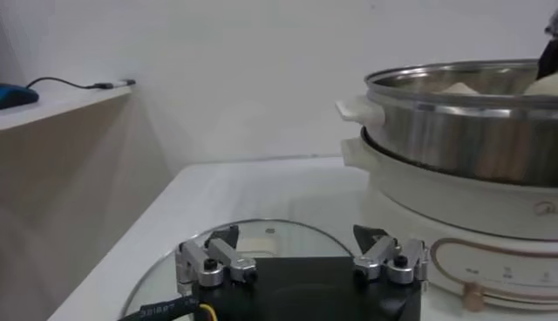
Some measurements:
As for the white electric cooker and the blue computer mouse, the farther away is the blue computer mouse.
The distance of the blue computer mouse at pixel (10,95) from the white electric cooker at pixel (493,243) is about 67.8 cm.
